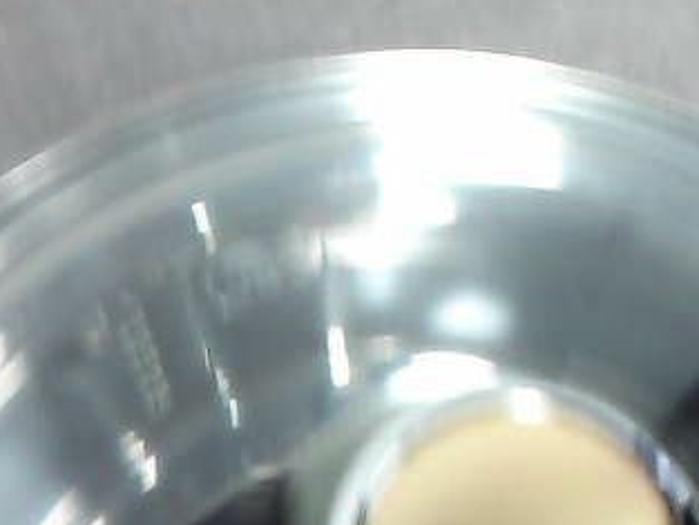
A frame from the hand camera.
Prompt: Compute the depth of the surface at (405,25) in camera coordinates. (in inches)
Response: 16.8 in or so.

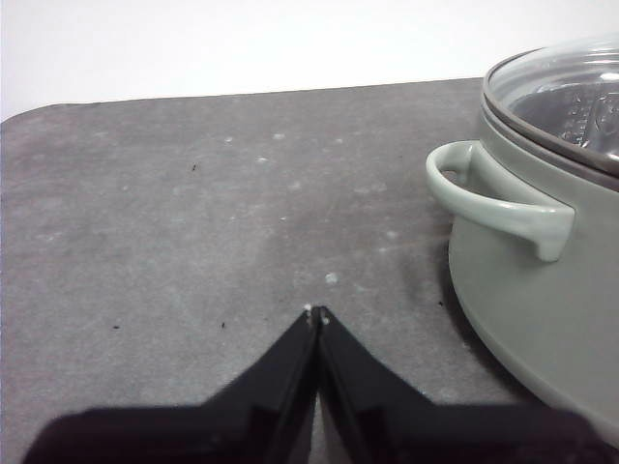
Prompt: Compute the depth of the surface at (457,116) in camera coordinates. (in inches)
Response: 23.4 in or so.

